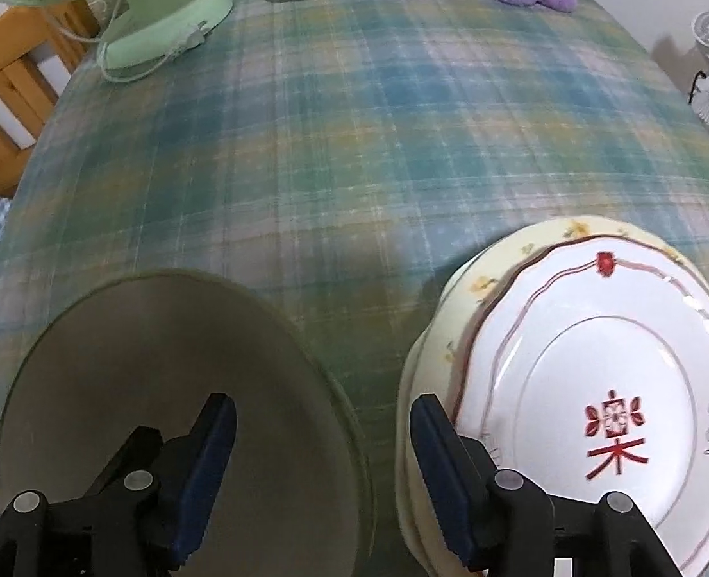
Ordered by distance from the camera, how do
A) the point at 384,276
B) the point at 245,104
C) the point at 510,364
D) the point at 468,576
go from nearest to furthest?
1. the point at 468,576
2. the point at 510,364
3. the point at 384,276
4. the point at 245,104

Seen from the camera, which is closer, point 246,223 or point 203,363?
point 203,363

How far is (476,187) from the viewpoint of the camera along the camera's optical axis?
0.23 metres

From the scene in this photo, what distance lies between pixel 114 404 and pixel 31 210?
25.1cm

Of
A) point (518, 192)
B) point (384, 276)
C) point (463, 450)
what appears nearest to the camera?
point (463, 450)

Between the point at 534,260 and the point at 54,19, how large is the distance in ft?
2.11

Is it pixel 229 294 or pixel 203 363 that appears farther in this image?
pixel 203 363

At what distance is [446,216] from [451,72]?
150mm

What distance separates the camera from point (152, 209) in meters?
0.24

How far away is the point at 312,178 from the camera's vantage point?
0.788ft

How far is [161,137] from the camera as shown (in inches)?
10.52

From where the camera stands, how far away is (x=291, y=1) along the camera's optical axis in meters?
0.35

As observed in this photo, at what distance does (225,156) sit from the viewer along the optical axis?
0.831ft

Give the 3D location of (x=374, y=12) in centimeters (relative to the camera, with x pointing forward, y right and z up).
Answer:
(33.3, 2.7, 28.1)

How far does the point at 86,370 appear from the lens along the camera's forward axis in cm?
11.4

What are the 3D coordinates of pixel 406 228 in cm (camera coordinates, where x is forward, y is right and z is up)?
(22.4, 3.0, 3.4)

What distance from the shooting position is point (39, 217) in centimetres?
24.4

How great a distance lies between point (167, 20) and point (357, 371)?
0.41m

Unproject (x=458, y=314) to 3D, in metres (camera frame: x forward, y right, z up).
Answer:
(0.158, 0.043, -0.010)

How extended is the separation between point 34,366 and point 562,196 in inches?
11.57

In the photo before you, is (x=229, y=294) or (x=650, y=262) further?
(x=650, y=262)

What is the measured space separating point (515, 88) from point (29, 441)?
377 mm

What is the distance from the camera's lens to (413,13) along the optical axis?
0.33 meters
